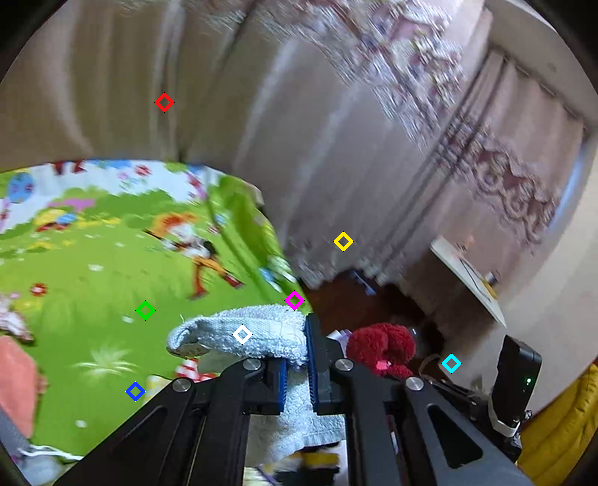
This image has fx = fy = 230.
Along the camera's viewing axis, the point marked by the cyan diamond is 50 in out.
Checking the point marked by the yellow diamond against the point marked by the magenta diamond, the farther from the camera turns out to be the point marked by the yellow diamond.
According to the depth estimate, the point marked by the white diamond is 4 in from the camera.
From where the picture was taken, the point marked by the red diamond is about 16 in away.
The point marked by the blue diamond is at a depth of 8 in.
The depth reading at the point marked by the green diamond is 12 in.
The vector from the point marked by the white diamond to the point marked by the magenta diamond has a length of 15 in.
